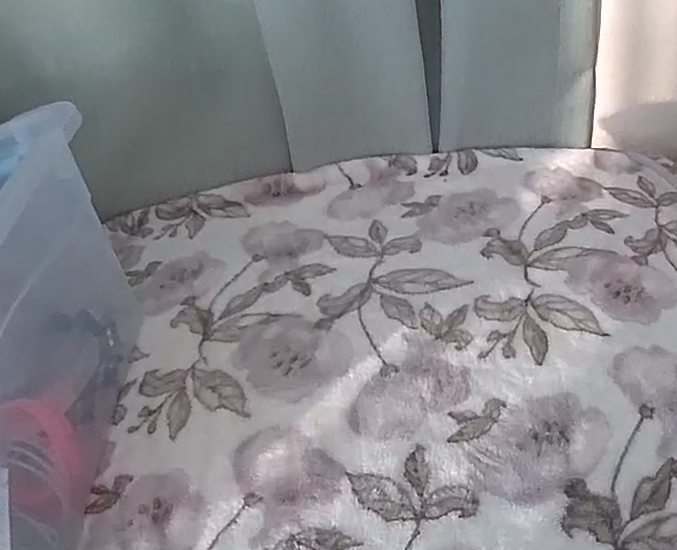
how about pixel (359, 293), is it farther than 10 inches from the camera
Yes
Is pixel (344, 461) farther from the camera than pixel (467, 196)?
No
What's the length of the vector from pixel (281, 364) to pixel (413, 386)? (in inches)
approx 3.2 inches
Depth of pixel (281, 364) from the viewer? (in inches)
Estimated at 14.8 inches.
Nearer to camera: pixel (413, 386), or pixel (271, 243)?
Pixel (413, 386) is closer to the camera.
